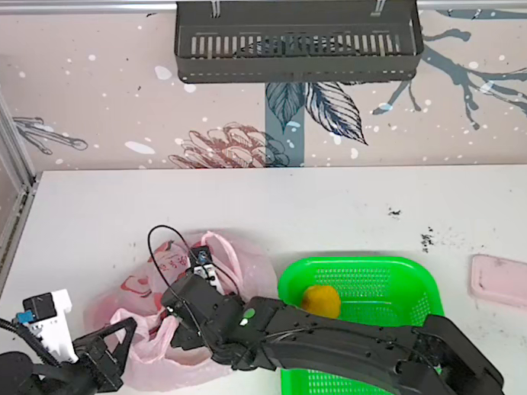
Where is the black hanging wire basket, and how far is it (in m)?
(216, 41), 0.974 m
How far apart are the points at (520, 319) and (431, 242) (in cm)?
21.9
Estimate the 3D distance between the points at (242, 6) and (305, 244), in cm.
46.6
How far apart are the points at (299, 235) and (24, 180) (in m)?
0.645
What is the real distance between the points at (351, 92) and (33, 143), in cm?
71.0
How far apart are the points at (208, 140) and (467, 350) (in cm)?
81.6
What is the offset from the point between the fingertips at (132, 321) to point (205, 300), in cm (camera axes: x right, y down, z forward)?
10.6, -3.7, -5.6
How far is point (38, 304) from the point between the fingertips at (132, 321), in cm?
13.6
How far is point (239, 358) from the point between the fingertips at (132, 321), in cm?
18.1
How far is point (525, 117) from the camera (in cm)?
119.7
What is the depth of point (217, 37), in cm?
97.5
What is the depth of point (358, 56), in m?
1.092
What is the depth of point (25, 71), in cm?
110.5
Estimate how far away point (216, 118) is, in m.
1.193
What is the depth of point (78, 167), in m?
1.291
